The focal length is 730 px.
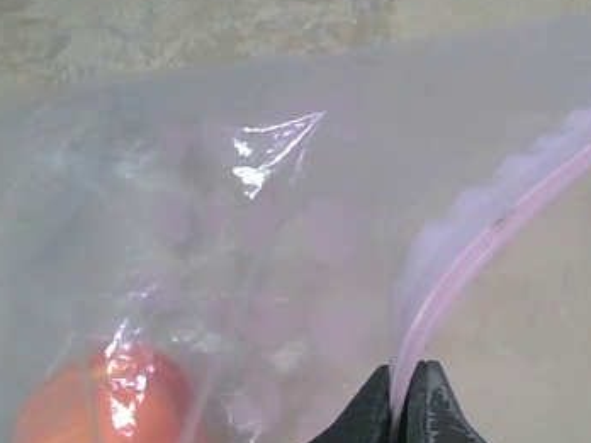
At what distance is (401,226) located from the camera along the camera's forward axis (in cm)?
37.0

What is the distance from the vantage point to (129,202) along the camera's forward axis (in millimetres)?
404

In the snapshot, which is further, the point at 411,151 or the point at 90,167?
the point at 90,167

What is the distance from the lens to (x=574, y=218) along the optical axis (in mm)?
368

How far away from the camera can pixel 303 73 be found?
0.413 metres

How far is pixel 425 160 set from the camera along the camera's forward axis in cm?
38.0

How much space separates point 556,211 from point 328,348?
0.139m

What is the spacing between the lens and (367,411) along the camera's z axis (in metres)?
0.110

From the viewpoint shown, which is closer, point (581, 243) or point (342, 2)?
point (581, 243)

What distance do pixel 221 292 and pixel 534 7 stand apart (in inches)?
9.29

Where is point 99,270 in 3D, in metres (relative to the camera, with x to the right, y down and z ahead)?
(-0.096, 0.025, 0.396)

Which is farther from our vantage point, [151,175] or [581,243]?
[151,175]

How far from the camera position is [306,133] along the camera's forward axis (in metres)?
0.398

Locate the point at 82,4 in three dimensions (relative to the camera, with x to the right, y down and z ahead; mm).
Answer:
(-115, -121, 444)

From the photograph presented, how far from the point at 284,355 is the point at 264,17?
0.191 meters

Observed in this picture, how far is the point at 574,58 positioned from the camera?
38.7 cm

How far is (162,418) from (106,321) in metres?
0.077

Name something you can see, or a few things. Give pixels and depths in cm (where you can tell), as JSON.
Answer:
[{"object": "pink zipper", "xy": [527, 206]}, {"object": "peach", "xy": [101, 425], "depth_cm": 31.9}]
